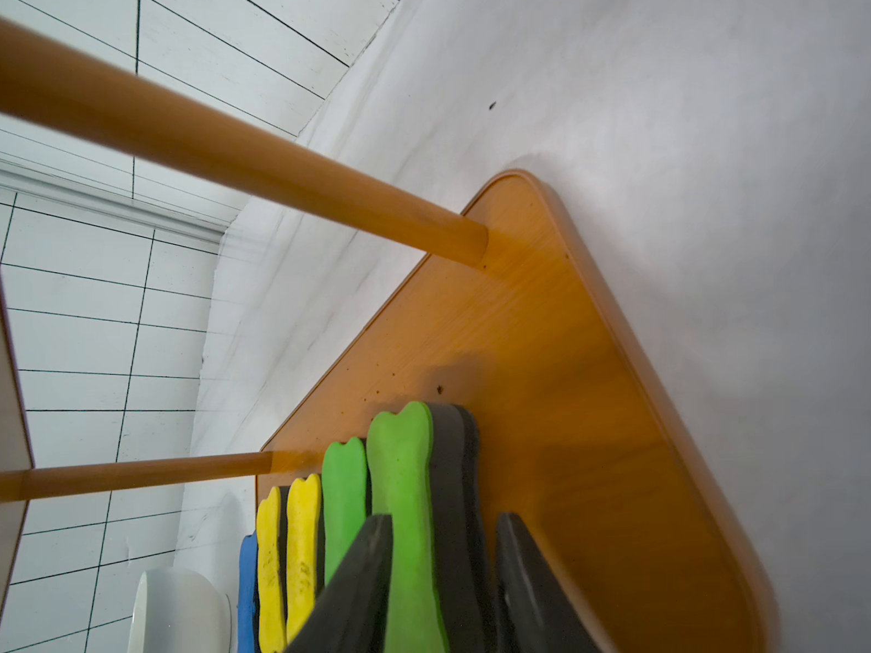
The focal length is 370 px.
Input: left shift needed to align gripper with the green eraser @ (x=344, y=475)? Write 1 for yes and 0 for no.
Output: 1
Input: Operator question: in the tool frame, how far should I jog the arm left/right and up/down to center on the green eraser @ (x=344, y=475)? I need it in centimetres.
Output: left: 4.2 cm / down: 3.4 cm
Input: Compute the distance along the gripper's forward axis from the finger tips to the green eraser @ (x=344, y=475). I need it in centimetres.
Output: 4.8 cm
